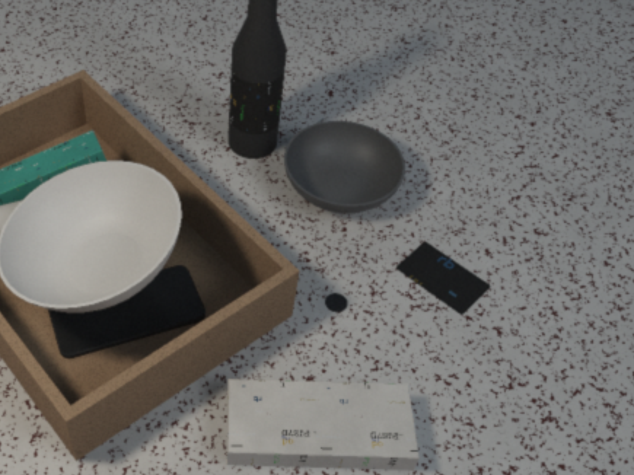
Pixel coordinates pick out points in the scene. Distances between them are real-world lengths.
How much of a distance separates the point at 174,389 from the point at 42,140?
1.238 feet

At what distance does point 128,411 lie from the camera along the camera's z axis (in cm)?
72.7

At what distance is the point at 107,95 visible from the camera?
92.4 cm

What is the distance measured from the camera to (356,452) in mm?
730

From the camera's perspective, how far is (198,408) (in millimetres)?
766

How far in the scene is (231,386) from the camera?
75.6 cm

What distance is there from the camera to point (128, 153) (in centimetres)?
93.9

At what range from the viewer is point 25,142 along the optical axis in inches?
36.94

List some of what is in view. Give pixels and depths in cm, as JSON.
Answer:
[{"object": "card", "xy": [443, 277], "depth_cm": 90.3}, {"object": "box", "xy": [321, 424], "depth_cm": 74.3}, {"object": "bowl", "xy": [89, 236], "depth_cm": 80.8}, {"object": "phone", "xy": [131, 316], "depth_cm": 81.0}]

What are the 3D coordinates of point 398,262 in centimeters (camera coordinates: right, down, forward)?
(8.6, 2.8, 91.0)

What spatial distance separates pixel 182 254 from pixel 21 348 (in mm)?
229

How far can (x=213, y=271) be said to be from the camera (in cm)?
86.9

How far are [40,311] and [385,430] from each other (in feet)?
1.179

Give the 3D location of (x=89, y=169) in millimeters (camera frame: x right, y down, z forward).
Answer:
(-227, -68, 805)
